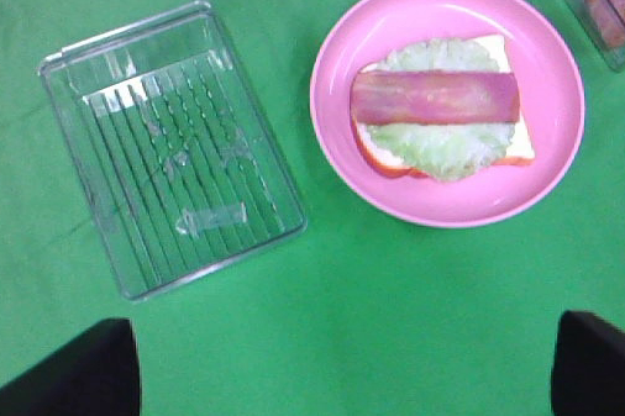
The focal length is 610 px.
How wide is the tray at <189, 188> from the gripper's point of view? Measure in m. 0.148 metres
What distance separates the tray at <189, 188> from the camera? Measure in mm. 473 millimetres
